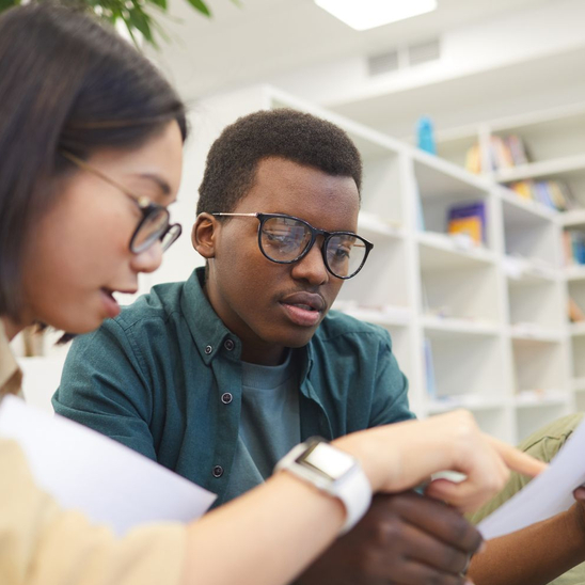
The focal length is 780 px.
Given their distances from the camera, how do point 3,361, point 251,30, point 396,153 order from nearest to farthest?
point 3,361 → point 396,153 → point 251,30

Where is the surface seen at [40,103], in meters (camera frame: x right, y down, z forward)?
(-0.22, -0.16, 0.68)

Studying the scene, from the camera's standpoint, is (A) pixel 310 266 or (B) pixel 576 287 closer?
(A) pixel 310 266

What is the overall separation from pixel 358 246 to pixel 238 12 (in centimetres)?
413

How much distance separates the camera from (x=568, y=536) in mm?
987

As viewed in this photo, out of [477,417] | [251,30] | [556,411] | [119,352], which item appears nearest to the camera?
[119,352]

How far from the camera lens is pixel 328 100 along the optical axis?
18.9ft

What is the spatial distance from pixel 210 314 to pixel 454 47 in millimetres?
4618

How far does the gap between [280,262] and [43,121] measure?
0.56m

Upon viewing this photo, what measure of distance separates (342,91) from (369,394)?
468 centimetres

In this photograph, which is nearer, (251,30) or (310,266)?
(310,266)

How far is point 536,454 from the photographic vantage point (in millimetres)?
1337

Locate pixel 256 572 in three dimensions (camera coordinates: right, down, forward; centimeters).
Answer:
(-2, 19, 53)

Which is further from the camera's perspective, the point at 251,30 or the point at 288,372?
the point at 251,30

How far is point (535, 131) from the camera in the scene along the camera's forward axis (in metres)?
5.37

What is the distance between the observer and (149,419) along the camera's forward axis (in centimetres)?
115

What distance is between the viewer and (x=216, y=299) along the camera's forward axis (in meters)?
1.27

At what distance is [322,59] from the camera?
5.75 m

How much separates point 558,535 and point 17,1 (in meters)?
1.41

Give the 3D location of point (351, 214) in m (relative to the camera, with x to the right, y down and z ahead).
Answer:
(0.09, -0.12, 1.24)

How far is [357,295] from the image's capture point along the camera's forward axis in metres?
2.89

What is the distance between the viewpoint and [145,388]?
114 centimetres

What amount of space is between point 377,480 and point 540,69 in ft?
17.3
